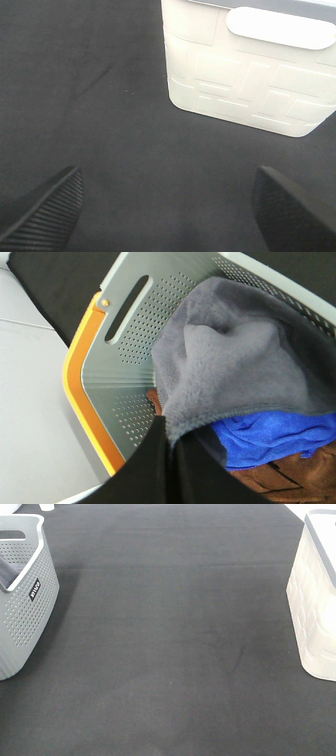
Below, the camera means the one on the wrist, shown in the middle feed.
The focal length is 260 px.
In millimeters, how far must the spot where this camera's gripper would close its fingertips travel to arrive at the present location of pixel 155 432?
24

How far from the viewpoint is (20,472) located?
1.089ft

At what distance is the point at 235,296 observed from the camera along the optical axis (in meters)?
0.318

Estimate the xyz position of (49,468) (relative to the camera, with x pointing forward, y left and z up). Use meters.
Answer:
(0.361, 0.163, -0.140)

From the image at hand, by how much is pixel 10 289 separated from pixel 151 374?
53.8 cm

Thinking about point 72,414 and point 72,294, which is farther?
point 72,294

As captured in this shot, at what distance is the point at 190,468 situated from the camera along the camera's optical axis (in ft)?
0.248

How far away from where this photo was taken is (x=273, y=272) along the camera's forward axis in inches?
9.52

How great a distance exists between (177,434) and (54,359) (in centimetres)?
54.7

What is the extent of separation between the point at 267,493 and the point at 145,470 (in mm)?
314

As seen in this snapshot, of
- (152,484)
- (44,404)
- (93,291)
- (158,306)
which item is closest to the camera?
(152,484)

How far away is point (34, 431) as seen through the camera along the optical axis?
39.3 cm

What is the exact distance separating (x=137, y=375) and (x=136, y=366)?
0.072 feet

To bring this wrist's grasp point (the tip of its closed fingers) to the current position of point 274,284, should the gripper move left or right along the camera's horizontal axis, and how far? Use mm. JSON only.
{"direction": "right", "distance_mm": 100}

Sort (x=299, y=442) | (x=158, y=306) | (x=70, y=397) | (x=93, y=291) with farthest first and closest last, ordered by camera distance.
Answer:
(x=93, y=291) > (x=158, y=306) > (x=70, y=397) > (x=299, y=442)

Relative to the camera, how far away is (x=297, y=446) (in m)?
0.309

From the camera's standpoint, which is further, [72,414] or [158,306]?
[72,414]

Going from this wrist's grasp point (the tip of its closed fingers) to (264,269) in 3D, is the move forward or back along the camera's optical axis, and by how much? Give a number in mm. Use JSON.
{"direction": "forward", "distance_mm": 125}

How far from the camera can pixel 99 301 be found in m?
0.344

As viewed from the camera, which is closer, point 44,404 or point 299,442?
point 299,442

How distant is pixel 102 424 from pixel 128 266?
0.206 meters

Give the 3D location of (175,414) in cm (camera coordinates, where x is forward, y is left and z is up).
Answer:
(11.0, -0.3, -2.0)

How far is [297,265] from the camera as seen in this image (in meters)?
0.377

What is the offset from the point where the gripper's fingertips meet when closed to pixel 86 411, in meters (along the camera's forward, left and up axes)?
(0.220, 0.105, -0.027)

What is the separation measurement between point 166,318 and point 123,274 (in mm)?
108

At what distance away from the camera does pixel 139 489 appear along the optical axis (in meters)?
0.064

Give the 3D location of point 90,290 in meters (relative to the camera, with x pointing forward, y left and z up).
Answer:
(0.625, 0.182, 0.184)
